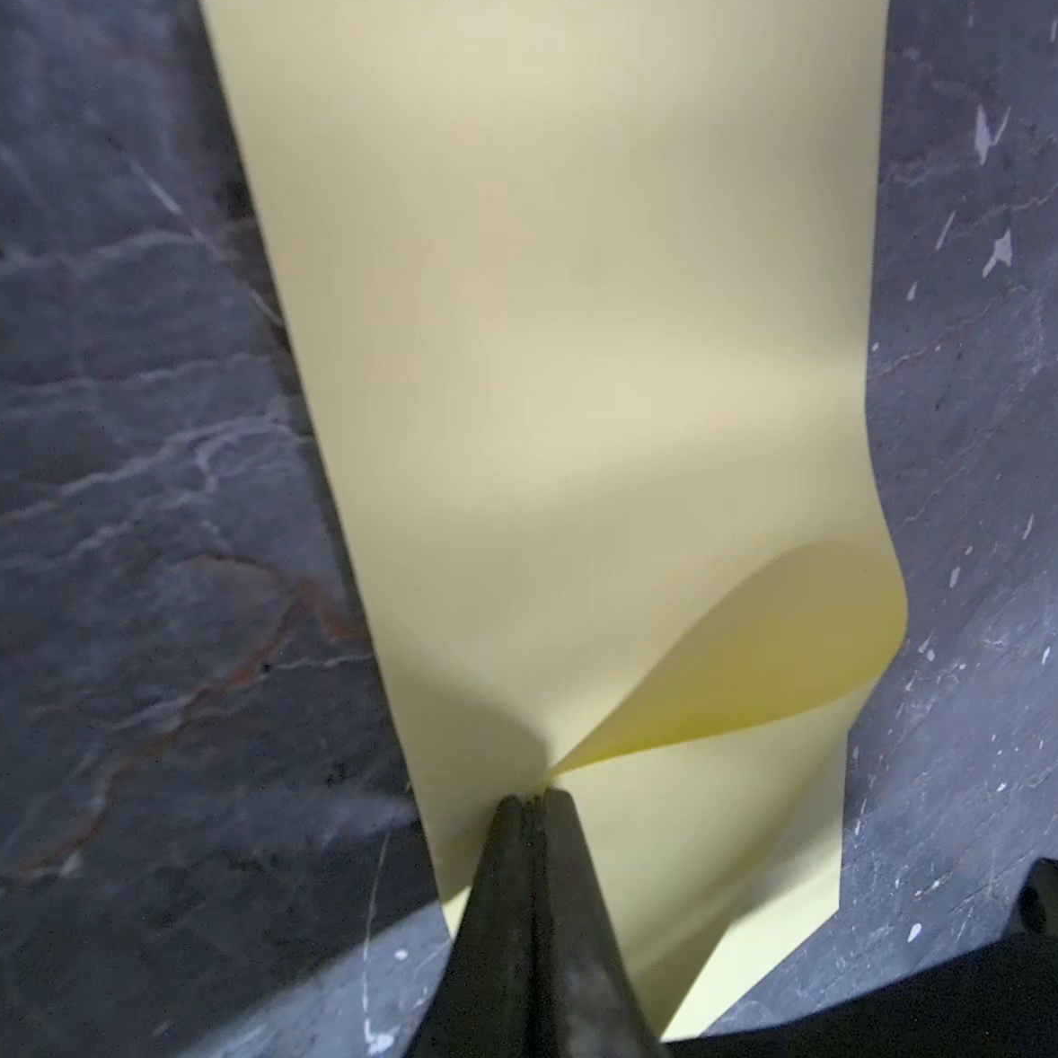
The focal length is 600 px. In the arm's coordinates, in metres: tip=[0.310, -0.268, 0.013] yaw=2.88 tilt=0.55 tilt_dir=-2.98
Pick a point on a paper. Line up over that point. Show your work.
Paper: pixel (563, 176)
Going straight down, the gripper lands at: (517, 824)
Offset right in the picture ≈ 0.004 m
Offset up in the picture ≈ 0.089 m
Picture right, in the arm's axes = (cos(yaw), sin(yaw)) = (cos(2.88), sin(2.88)) = (-0.966, 0.259)
Picture up, in the arm's axes = (-sin(yaw), cos(yaw)) = (-0.259, -0.966)
Move = offset right * picture right + offset up * picture up = 0.004 * (-0.966, 0.259) + 0.089 * (-0.259, -0.966) = (-0.027, -0.085) m
Goal = tip + move = (0.310, -0.268) + (-0.027, -0.085) = (0.283, -0.353) m
Distance to move = sqrt((-0.027)^2 + (-0.085)^2) = 0.089 m
Lined up before moving (within 0.02 m)? 0.089 >= 0.02, so no
